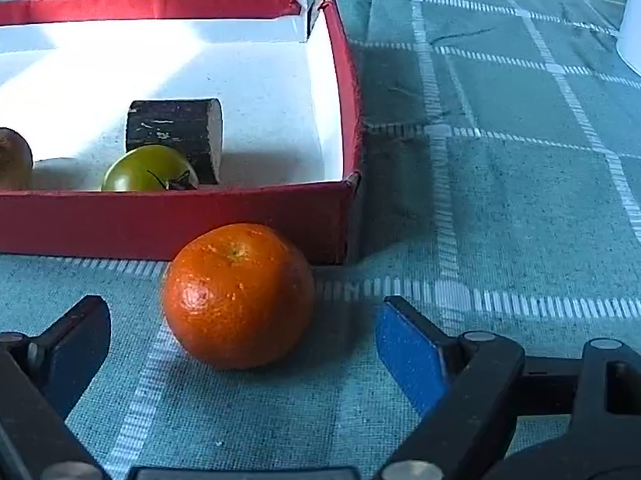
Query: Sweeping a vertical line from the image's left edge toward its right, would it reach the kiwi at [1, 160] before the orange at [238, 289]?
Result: yes
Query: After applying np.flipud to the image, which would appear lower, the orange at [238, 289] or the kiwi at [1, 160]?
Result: the kiwi
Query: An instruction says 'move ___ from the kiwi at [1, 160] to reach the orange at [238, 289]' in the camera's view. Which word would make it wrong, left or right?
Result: left
